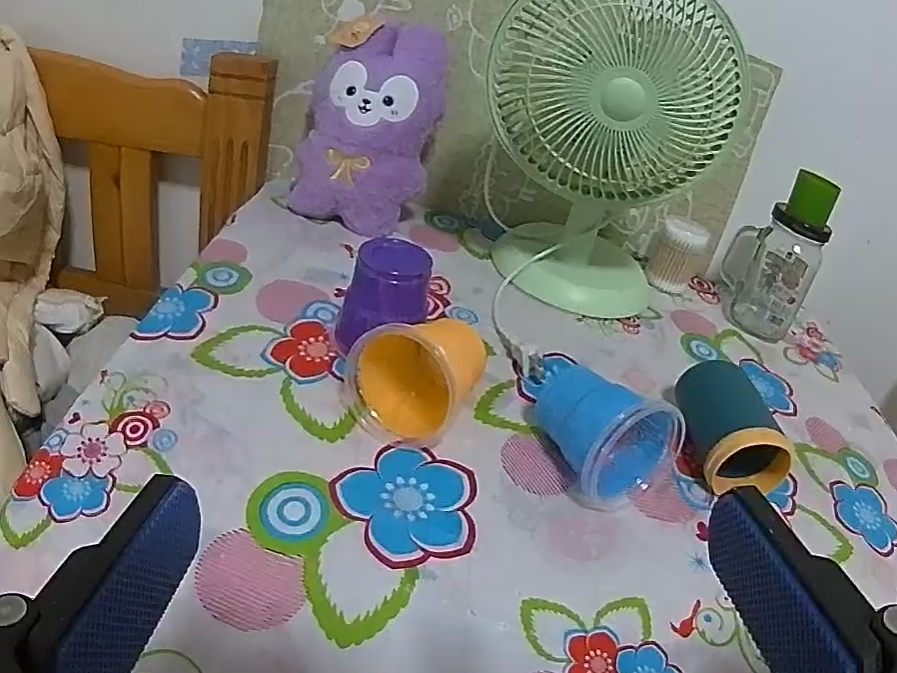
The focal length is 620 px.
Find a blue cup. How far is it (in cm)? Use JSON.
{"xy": [602, 426], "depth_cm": 34.7}
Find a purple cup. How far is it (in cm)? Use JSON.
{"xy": [383, 291], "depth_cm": 41.9}
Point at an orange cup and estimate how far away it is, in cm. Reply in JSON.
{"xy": [413, 375], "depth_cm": 39.6}
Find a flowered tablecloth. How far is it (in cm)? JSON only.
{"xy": [443, 654], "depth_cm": 26.1}
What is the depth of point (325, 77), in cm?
60.2
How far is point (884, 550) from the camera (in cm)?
36.4
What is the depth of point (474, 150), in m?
0.692
